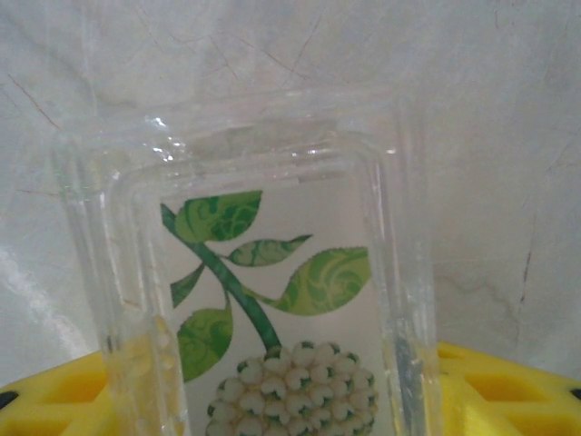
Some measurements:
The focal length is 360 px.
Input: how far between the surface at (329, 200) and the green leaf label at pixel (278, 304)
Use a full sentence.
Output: The surface at (329, 200) and the green leaf label at pixel (278, 304) sit about 2.0 cm from each other.
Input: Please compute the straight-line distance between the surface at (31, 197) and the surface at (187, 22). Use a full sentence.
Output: The surface at (31, 197) and the surface at (187, 22) sit about 6.4 cm from each other.
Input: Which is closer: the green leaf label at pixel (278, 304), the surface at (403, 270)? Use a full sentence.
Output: In this photo, of the green leaf label at pixel (278, 304) and the surface at (403, 270), the one closer to the camera is the green leaf label at pixel (278, 304).
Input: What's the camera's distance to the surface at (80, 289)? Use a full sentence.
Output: The distance from the camera to the surface at (80, 289) is 10.2 cm.
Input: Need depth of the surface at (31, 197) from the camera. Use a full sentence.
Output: The range from the camera to the surface at (31, 197) is 9.7 cm.
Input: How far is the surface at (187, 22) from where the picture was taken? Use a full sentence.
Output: The surface at (187, 22) appears at a camera distance of 9.4 cm.
